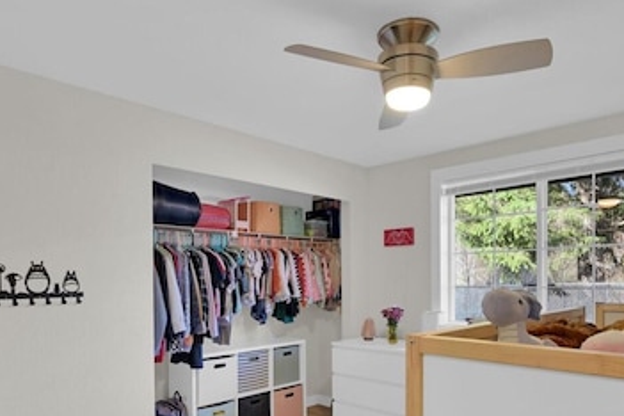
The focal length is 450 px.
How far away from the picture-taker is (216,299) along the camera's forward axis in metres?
3.17

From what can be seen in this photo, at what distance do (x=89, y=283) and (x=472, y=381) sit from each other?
7.17 feet

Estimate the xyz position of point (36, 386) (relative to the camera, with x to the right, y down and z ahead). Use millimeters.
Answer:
(-1357, 898, 2219)

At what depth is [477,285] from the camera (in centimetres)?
353

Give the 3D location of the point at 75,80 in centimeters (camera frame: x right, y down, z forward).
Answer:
(-119, -62, 252)

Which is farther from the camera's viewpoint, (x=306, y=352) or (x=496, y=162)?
(x=306, y=352)

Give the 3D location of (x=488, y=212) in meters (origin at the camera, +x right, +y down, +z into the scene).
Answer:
(1.42, 0.05, 3.55)

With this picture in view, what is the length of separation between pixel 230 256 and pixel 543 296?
233cm

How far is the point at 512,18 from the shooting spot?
1839 mm

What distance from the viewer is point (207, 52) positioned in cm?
218

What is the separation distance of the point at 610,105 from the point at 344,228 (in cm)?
221

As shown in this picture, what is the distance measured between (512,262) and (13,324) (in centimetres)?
319

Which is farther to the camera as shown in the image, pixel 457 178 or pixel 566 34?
pixel 457 178

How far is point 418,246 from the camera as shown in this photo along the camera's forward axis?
3795mm

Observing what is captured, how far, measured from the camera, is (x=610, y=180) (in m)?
2.93

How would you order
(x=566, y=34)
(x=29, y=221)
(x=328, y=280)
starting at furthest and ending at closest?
(x=328, y=280) > (x=29, y=221) > (x=566, y=34)

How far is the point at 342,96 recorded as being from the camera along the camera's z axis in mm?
2615

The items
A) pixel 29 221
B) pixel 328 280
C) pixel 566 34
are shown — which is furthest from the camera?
pixel 328 280

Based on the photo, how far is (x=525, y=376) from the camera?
2.79 ft

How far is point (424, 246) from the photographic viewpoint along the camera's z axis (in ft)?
12.3

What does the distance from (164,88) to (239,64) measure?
528 millimetres

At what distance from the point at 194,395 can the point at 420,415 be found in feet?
8.17
